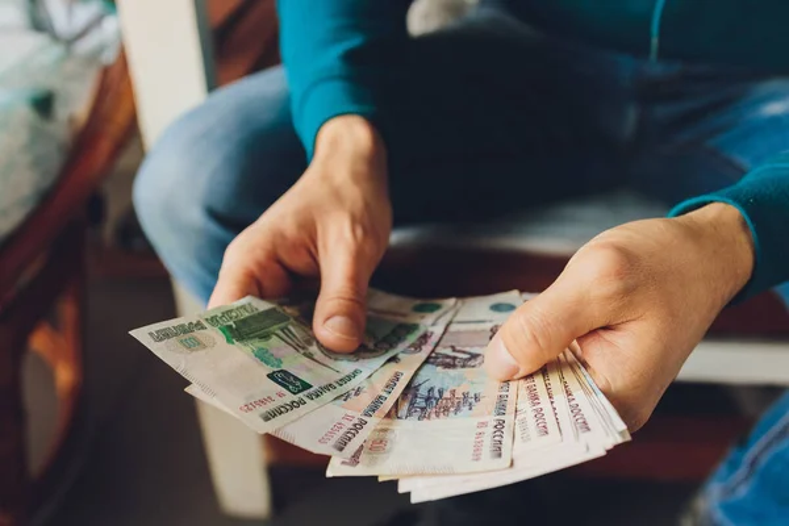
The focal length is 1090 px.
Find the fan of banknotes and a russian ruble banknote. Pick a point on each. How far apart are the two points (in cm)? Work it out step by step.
Fan of banknotes: pixel (395, 389), depth ≈ 52.5 cm
Russian ruble banknote: pixel (283, 354), depth ≈ 53.6 cm
Difference across the image ≈ 5.7 cm
Depth difference = 53.6 - 52.5 = 1.1 cm
Total distance = √(difference across the image² + depth difference²) = √(5.7² + 1.1²) = 5.8 cm
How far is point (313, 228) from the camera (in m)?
0.569
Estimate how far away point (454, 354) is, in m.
0.548
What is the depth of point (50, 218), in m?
0.765
